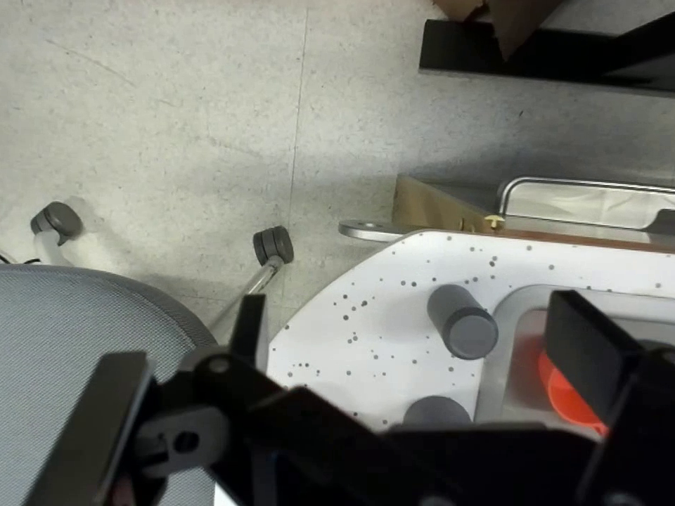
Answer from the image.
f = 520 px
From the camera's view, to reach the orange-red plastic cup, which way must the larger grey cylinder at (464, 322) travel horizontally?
Right
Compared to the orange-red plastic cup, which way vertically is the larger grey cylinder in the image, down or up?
Up
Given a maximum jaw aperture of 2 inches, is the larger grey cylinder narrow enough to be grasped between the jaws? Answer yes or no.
Yes
